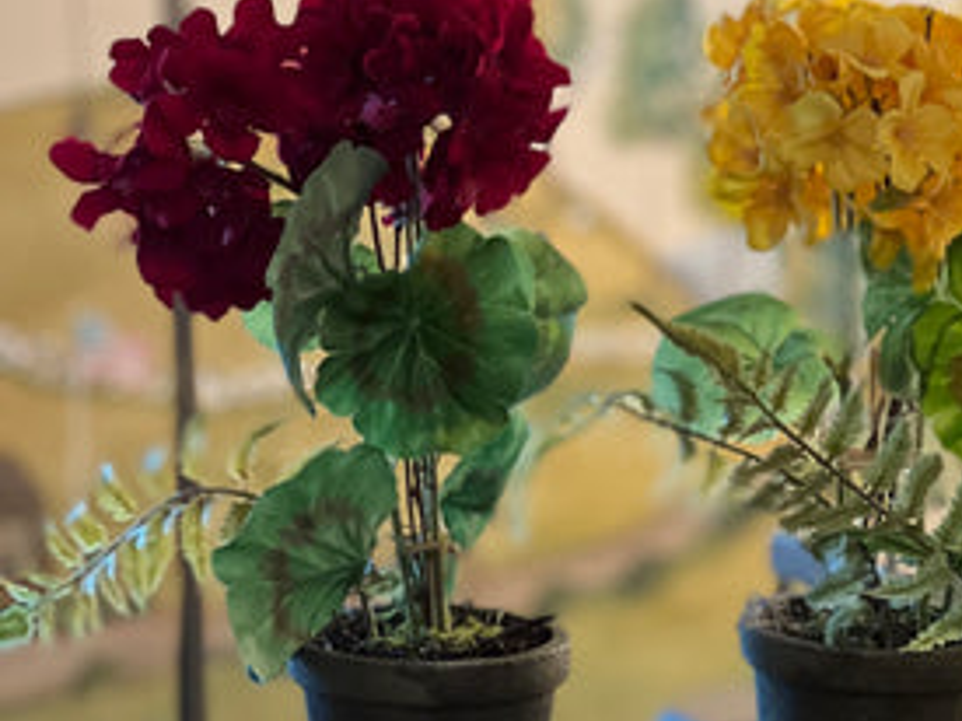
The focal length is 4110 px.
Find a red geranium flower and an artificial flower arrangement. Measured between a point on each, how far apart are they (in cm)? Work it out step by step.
Red geranium flower: at (316, 96), depth ≈ 140.1 cm
Artificial flower arrangement: at (925, 302), depth ≈ 148.9 cm
Offset in the image plane ≈ 22.3 cm
Depth offset = 148.9 - 140.1 = 8.8 cm
Straight-line distance = sqrt(offset in the image plane^2 + depth offset^2) = sqrt(22.3^2 + 8.8^2) = 24.0 cm
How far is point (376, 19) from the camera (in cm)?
138.7
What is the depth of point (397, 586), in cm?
149.1
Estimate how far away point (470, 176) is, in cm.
141.9
